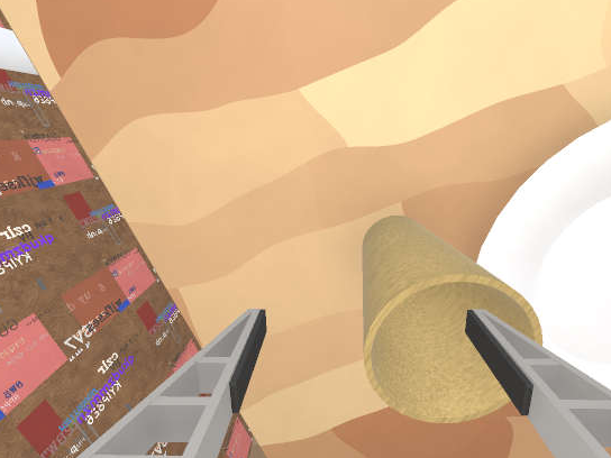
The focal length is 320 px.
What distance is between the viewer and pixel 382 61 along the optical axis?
19.4 centimetres

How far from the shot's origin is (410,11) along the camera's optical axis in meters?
0.18

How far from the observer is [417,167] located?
21.2 cm

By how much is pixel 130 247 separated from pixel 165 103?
344mm

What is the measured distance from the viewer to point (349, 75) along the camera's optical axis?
19.8 centimetres

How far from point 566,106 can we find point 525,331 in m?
0.16

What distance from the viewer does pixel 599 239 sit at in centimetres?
21.4

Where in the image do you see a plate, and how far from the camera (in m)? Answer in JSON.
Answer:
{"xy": [608, 255], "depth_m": 0.217}

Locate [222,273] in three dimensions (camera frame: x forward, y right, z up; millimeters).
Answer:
(249, -62, -34)

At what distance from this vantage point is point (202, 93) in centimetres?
20.9

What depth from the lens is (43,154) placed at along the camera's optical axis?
410mm

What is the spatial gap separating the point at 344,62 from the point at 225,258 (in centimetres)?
16.0

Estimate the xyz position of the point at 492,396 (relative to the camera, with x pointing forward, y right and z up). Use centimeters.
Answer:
(13.2, 7.9, -7.1)

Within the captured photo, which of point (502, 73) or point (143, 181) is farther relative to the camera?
point (143, 181)

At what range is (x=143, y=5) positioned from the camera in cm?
19.5

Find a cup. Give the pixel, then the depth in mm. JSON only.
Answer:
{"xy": [431, 323], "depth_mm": 182}

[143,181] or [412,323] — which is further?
[143,181]

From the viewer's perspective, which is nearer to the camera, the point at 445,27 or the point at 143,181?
the point at 445,27

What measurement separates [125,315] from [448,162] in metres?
0.44
